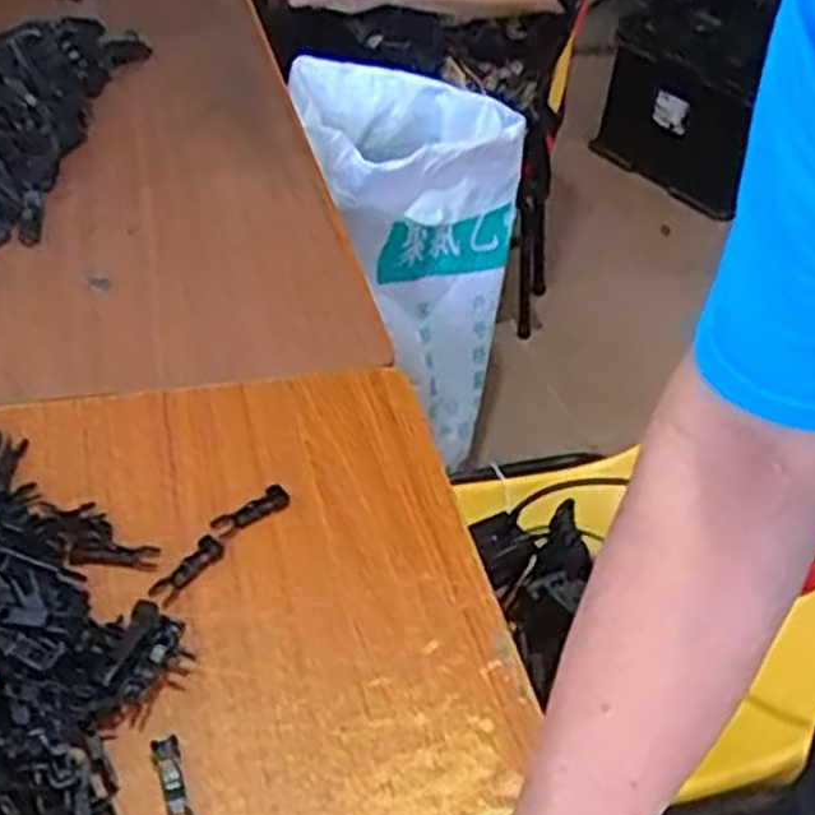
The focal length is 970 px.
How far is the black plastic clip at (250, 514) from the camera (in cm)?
62.9
